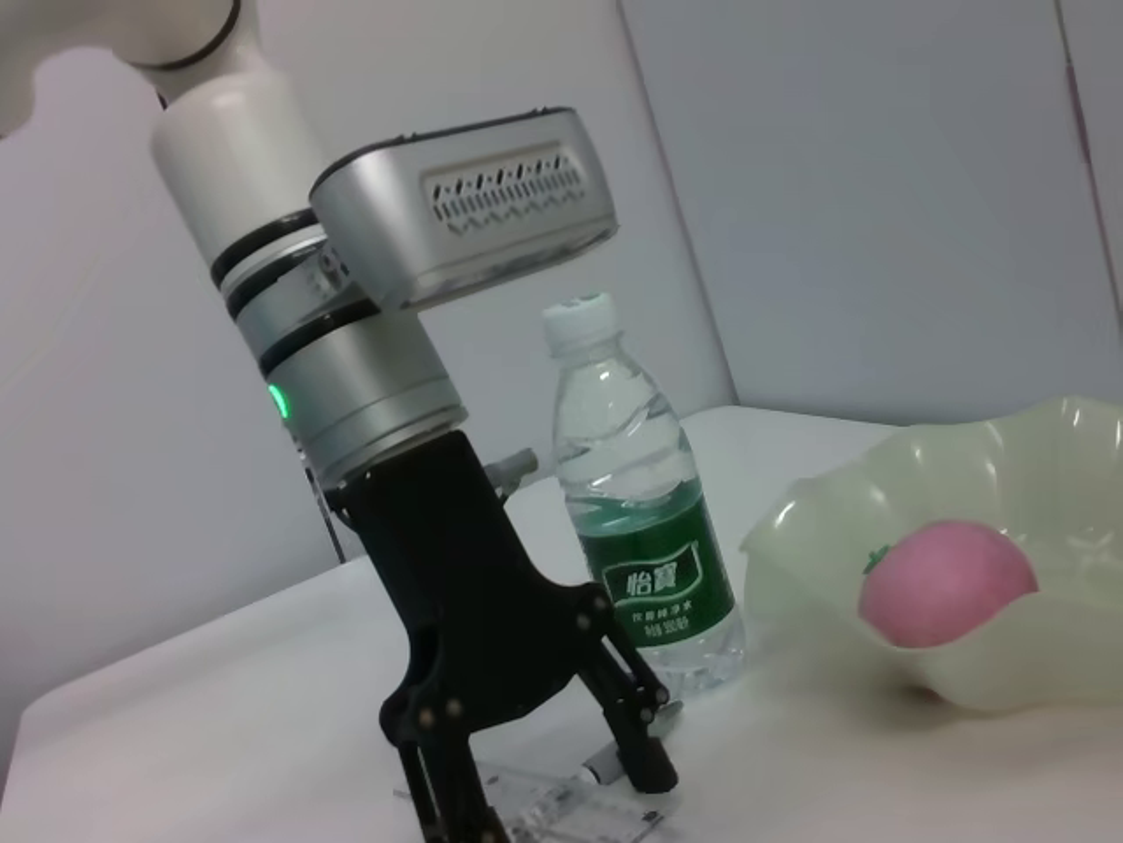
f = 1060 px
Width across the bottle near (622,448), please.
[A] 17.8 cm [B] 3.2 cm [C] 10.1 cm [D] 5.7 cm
[D] 5.7 cm
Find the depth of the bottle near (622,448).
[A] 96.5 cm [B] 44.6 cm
[B] 44.6 cm
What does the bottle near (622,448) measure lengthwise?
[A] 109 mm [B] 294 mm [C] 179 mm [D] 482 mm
[C] 179 mm
